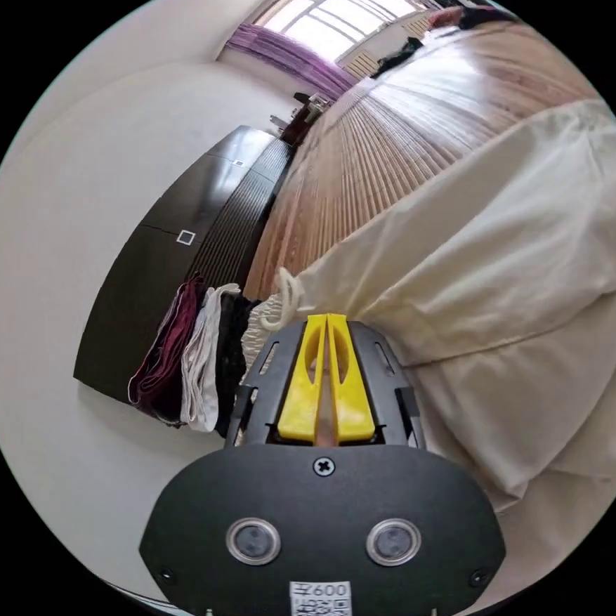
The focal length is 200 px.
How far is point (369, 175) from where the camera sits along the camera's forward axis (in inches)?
13.67

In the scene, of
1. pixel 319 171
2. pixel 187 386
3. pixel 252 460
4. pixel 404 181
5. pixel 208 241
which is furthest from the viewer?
pixel 208 241

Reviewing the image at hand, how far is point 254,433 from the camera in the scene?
5.9 centimetres

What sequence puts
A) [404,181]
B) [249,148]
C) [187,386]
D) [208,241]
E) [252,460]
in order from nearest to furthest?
[252,460] < [404,181] < [187,386] < [208,241] < [249,148]

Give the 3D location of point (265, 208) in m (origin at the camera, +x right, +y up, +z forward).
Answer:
(-0.339, 0.764, 1.423)

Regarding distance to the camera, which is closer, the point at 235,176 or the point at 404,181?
the point at 404,181

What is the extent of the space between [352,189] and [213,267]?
3.176 ft

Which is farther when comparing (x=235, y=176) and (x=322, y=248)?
(x=235, y=176)

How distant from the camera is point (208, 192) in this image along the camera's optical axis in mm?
1217

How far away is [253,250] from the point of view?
49.85 inches

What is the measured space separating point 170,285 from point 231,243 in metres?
0.462

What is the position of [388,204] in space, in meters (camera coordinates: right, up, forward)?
(0.125, 0.166, 0.275)

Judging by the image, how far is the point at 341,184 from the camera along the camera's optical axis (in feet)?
1.404

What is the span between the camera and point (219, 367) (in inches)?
17.28

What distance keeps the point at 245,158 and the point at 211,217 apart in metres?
0.843

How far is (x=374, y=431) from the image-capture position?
0.060 meters

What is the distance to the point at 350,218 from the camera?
0.343m

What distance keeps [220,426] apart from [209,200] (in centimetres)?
139.4

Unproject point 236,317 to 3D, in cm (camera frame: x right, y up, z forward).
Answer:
(-20.2, -2.6, 54.1)

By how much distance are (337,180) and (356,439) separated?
551 millimetres

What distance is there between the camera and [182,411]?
377 mm

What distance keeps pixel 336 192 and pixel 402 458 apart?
505mm

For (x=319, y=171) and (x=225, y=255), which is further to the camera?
(x=225, y=255)
